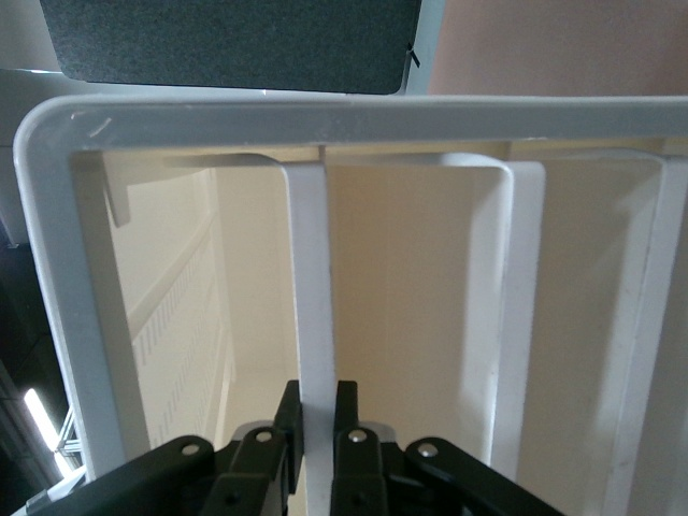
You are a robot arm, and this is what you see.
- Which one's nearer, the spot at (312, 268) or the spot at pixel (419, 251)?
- the spot at (312, 268)
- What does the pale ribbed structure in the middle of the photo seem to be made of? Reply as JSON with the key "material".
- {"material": "plastic"}
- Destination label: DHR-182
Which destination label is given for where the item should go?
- DHR-182
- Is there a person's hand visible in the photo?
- No, there isn't.
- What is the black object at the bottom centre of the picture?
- It is the gripper, with its two black fingers on either side of a white edge.
